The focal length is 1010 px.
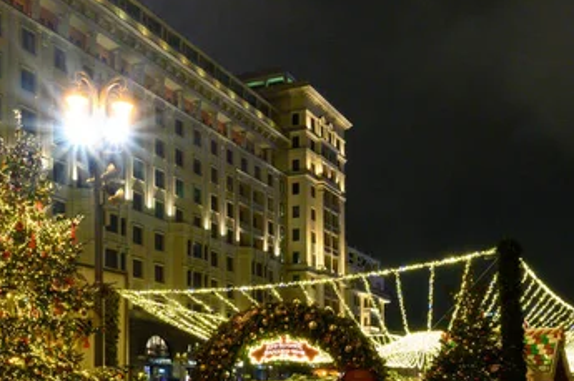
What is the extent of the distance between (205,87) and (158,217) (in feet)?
41.9

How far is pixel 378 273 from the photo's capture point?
2573 centimetres

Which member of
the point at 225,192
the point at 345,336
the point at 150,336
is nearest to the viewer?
the point at 345,336

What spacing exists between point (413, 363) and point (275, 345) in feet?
56.9

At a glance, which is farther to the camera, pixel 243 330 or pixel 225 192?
pixel 225 192

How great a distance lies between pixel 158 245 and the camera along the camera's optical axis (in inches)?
2607

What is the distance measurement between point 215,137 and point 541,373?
171 ft

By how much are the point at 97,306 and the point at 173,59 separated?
54.1 meters

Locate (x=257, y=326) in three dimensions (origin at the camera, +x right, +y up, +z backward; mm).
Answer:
(-582, -2650, -19457)

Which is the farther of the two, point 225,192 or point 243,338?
point 225,192

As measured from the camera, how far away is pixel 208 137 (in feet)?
249

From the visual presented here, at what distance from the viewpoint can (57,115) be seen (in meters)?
55.5

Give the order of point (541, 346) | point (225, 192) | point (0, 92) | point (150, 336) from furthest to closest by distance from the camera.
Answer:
point (225, 192) → point (150, 336) → point (0, 92) → point (541, 346)

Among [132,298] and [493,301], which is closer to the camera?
[493,301]

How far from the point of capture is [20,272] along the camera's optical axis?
15.1 meters

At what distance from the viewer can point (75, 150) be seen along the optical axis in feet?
190

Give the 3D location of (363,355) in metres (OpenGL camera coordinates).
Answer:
(1.42, -3.06, -18.56)

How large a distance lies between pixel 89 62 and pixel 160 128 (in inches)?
402

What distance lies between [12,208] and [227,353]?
230 inches

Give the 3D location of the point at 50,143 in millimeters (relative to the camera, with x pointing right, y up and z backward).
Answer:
(-12731, 2502, -54372)

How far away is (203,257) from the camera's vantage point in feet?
235

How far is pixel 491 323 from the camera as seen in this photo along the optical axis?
1925 centimetres

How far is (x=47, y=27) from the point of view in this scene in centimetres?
5503
